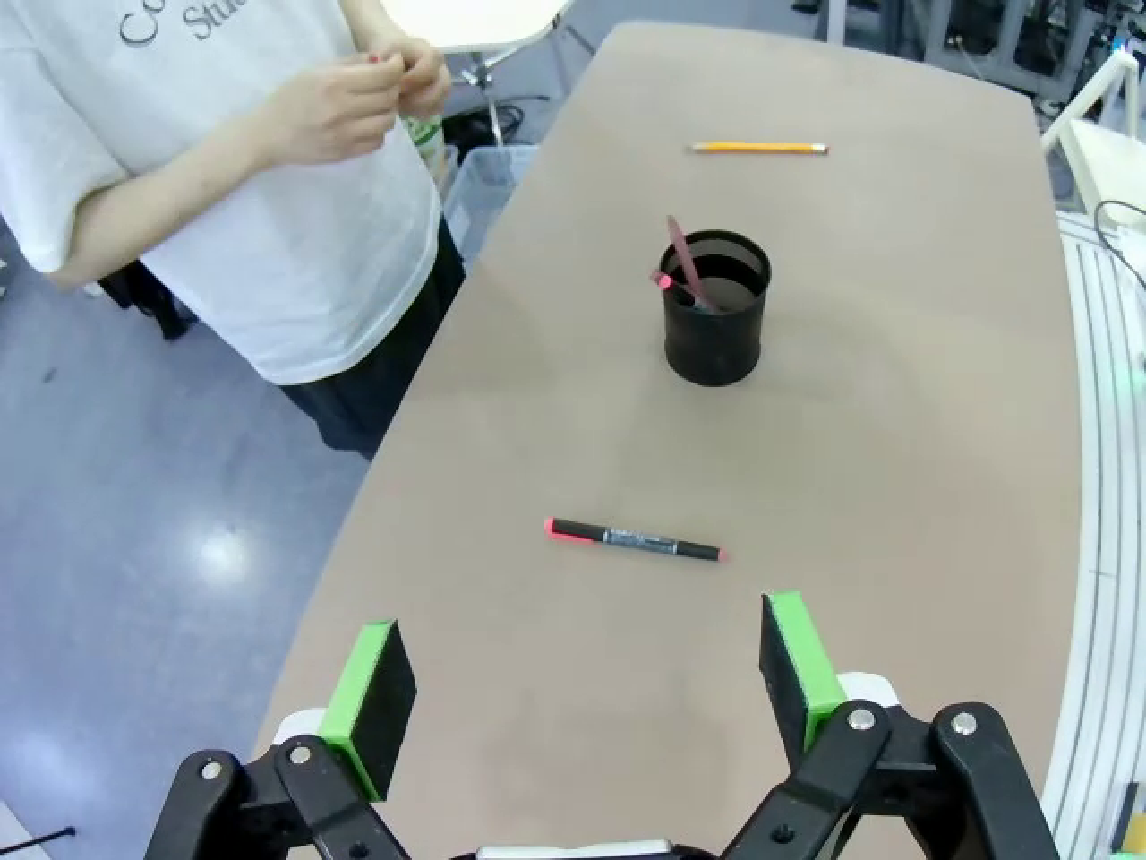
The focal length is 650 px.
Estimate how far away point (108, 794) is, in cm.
137.3
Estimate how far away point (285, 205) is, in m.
0.554
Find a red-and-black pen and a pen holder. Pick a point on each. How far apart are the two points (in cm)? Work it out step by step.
Red-and-black pen: pixel (563, 529), depth ≈ 49.1 cm
Pen holder: pixel (709, 344), depth ≈ 48.3 cm
Difference across the image ≈ 17.9 cm
Depth difference = 49.1 - 48.3 = 0.8 cm
Distance = sqrt(difference across the image^2 + depth difference^2) = sqrt(17.9^2 + 0.8^2) = 17.9 cm
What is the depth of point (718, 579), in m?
0.462
